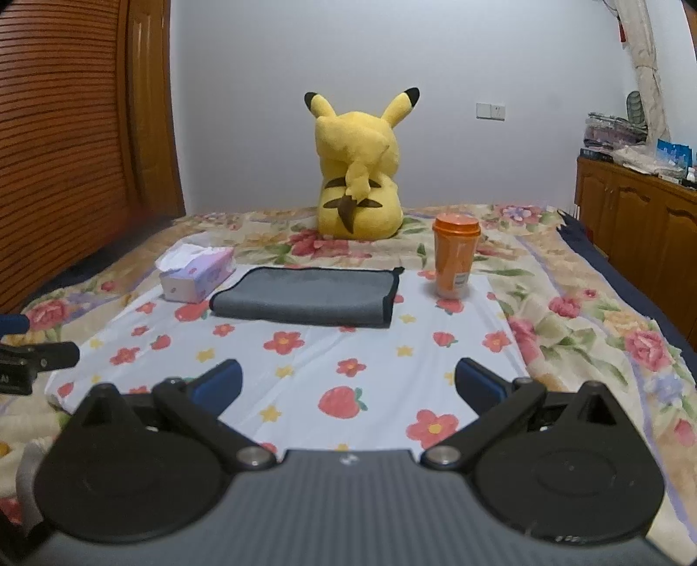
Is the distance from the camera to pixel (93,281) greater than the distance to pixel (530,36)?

no

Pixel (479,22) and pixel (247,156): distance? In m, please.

~1.61m

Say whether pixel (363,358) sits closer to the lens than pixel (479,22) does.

yes

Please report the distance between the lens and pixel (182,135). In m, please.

1.76m or so.

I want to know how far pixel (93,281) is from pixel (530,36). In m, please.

My estimate is 2.27m.

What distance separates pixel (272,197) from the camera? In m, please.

Roughly 1.90m.

